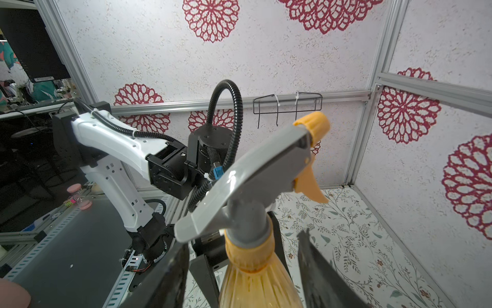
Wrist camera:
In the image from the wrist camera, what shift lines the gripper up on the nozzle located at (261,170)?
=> Adjust 0.3 inches right and 1.6 inches up.
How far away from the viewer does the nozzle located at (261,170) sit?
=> Approximately 3.3 inches.
